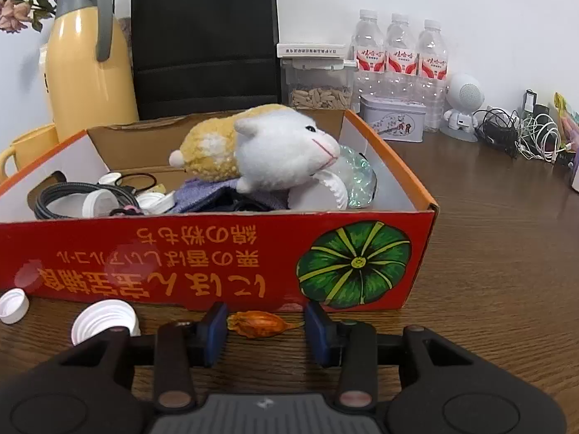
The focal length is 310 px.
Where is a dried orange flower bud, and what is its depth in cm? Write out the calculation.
Pixel: (260, 324)
Endpoints: (264, 311), (264, 338)
Apparent size = 338 - 311 = 27 px
True size ≈ 1.4 cm
Distance from the camera = focal length × true size / apparent size = 310 × 1.4 / 27 = 16.1 cm
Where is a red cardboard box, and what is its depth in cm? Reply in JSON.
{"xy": [183, 256], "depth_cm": 14.8}
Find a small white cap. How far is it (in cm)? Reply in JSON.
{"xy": [12, 305], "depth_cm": 16.4}
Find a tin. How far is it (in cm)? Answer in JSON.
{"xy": [392, 121], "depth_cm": 43.6}
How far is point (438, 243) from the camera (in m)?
0.227
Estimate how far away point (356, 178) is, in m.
0.211
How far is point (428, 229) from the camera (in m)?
0.134
